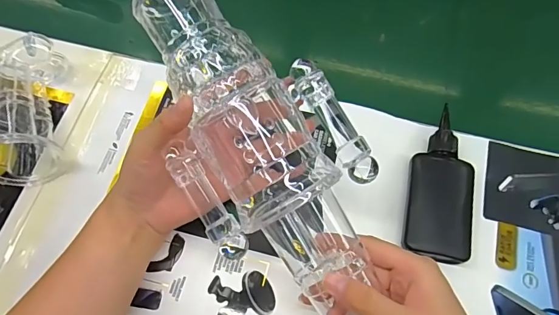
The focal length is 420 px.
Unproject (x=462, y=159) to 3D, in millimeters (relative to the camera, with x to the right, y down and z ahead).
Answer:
(166, 2, 382)

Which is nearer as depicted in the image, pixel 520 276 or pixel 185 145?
pixel 185 145

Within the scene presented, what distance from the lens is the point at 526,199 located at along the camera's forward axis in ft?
1.266

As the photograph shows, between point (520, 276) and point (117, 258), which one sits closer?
point (117, 258)

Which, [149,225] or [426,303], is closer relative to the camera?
[426,303]

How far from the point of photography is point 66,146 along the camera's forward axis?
1.314 feet

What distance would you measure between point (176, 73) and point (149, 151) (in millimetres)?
59

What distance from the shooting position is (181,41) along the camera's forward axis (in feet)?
0.899

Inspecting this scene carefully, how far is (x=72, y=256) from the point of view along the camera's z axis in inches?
12.21

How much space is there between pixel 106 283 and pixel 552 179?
0.395 metres

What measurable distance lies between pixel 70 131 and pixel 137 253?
0.165 metres

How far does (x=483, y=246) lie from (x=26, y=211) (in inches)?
16.06

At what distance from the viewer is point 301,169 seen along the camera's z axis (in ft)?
0.976

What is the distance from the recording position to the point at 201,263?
362mm

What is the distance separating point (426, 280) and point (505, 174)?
0.579ft

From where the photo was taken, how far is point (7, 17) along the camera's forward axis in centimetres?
64.8

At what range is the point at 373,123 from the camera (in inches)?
16.40

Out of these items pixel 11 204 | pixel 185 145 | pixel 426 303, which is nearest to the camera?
pixel 426 303

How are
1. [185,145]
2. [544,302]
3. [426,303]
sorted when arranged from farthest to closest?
[544,302] > [185,145] > [426,303]

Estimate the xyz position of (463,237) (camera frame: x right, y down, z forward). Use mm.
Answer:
(156, 68, 358)

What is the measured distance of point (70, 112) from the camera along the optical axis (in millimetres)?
420

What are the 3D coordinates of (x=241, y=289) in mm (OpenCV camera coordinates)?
(-32, 110, 353)

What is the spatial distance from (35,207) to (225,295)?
0.191 m
